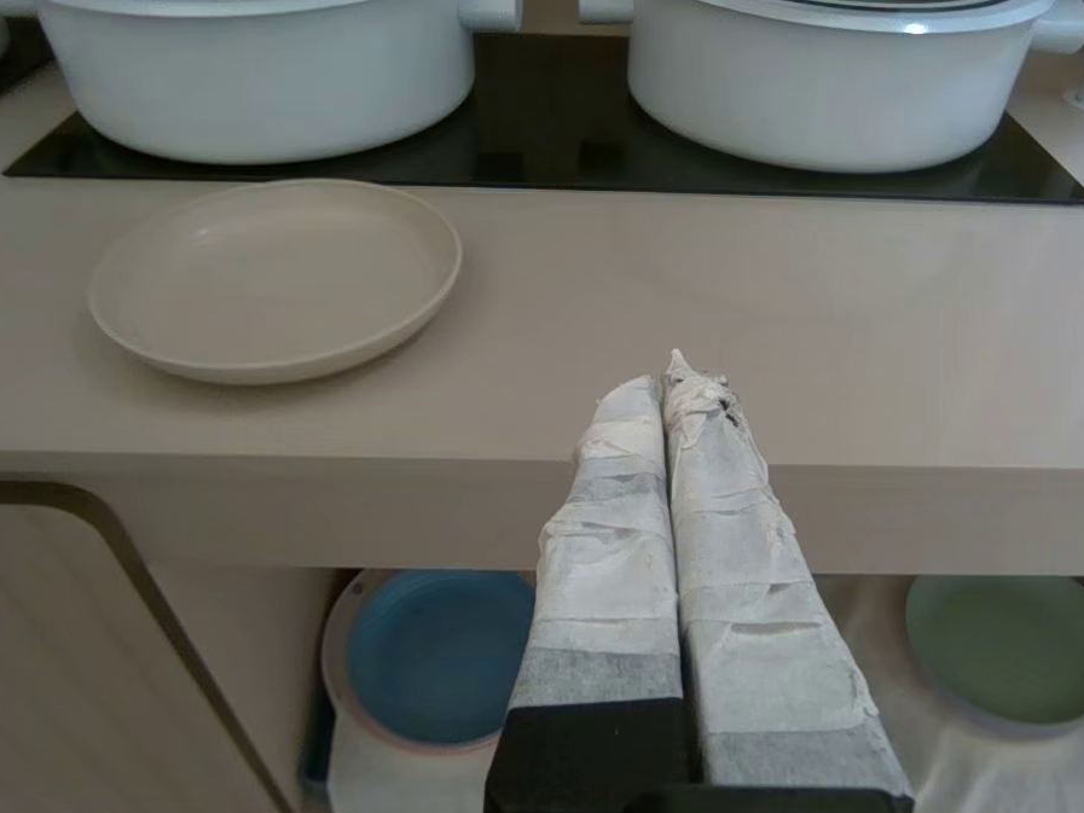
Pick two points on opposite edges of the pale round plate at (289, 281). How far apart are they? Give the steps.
True size ≈ 19.2 cm
Edge pixels: (90, 306), (460, 260)
Size in pixels = √((460 − 90)² + (306 − 260)²) = 373 px
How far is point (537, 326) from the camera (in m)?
0.426
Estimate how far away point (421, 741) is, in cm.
66.4
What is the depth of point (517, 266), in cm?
46.9
